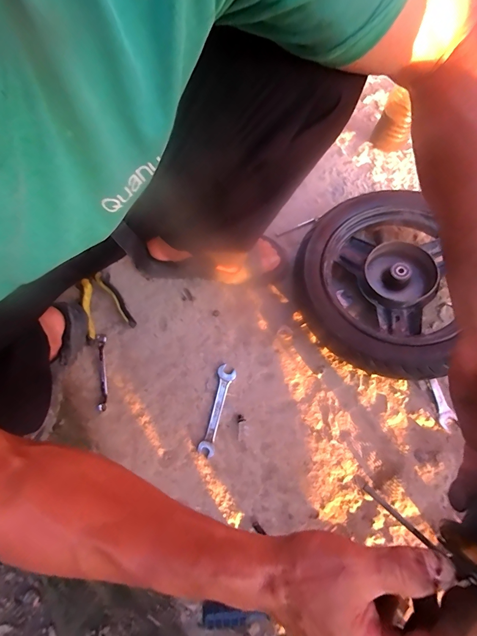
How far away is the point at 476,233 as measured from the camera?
239 mm

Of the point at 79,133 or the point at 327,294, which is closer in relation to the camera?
the point at 79,133

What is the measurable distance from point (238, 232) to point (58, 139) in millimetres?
318

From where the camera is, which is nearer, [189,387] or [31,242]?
[31,242]

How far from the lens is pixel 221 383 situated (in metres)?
0.570

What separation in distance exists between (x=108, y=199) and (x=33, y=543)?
260mm

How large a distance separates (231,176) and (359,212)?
0.294 meters

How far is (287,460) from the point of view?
0.528 meters

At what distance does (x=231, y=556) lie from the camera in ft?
0.760

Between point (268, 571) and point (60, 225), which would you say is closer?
point (268, 571)

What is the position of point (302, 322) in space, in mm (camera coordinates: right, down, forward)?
(121, 8, 617)

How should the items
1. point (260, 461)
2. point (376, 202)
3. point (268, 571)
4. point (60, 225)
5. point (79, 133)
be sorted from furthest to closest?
1. point (376, 202)
2. point (260, 461)
3. point (60, 225)
4. point (268, 571)
5. point (79, 133)

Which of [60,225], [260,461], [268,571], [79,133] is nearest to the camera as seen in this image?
[79,133]

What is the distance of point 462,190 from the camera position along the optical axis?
0.811ft

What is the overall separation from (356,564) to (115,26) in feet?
1.099

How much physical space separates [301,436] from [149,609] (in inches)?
12.95

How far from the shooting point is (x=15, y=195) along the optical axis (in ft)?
0.677

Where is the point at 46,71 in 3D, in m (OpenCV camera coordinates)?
(-0.103, -0.132, 0.174)

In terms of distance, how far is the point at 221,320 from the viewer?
0.617 m

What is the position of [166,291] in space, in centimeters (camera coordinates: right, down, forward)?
(-14.3, -5.2, 64.5)

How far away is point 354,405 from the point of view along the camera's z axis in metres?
0.562

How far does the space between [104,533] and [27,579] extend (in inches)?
15.93

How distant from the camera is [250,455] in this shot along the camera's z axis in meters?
0.533
